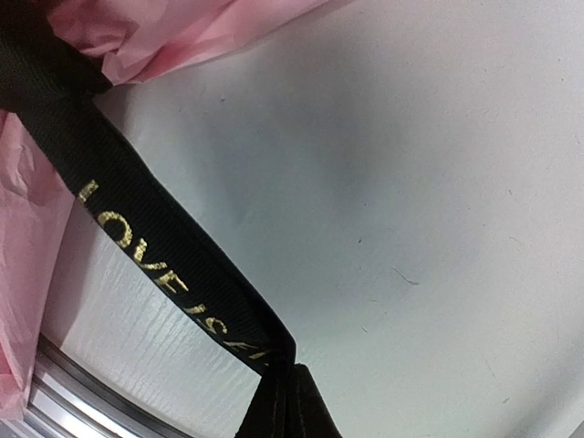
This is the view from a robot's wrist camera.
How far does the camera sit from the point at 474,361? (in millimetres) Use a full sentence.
In camera coordinates, the point at 474,361 has a depth of 156 millimetres.

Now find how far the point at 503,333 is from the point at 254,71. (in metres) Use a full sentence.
The distance separating the point at 254,71 and the point at 503,333 is roughly 0.202 metres.

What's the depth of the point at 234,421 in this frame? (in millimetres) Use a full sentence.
The camera sees the point at 234,421 at a depth of 150 millimetres.

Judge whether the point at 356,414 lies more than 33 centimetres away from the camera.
No.

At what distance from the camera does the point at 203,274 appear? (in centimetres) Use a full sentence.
The point at 203,274 lies at roughly 8.0 centimetres from the camera.

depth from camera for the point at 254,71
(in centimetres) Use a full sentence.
Seen from the camera, the point at 254,71 lies at a depth of 11.9 centimetres.

